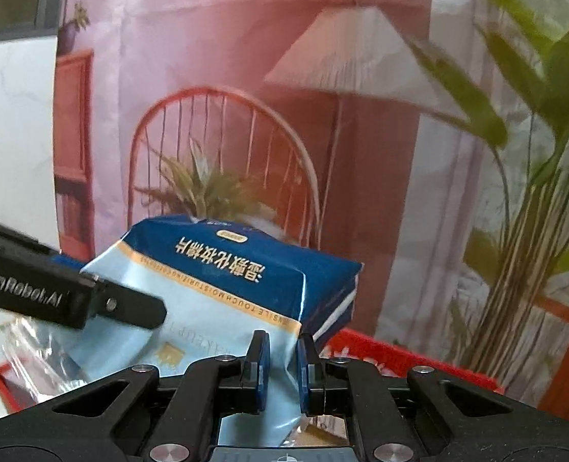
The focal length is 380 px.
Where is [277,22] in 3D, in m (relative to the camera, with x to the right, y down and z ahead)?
(-0.010, -0.308, 0.505)

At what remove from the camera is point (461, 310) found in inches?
19.10

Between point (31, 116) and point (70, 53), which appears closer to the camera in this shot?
point (70, 53)

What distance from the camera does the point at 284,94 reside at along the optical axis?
1.744 feet

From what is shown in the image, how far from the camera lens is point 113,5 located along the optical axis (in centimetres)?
65.1

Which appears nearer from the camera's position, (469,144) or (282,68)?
(469,144)

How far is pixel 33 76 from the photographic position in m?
0.926

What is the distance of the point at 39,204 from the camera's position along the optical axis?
3.439 feet

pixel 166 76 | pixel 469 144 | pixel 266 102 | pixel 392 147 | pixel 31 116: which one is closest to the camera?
pixel 469 144

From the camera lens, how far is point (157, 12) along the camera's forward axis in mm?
602

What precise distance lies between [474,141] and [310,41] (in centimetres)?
26.0

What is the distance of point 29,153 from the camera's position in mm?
991

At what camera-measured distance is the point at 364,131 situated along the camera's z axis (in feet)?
1.609

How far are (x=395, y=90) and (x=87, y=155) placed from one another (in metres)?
0.684

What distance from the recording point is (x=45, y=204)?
3.473 ft

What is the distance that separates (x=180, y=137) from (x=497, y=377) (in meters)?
0.647

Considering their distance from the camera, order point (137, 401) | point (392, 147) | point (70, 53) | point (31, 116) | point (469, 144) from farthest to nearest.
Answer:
1. point (31, 116)
2. point (70, 53)
3. point (392, 147)
4. point (469, 144)
5. point (137, 401)

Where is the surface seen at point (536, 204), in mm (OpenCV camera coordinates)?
(313, -37, 401)

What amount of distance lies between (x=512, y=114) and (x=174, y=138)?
540 millimetres

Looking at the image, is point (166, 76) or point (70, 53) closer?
point (166, 76)

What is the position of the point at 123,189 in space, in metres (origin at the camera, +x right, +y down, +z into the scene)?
(-0.337, -0.089, 0.752)

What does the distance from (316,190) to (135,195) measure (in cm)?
39.7

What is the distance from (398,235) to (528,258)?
183mm
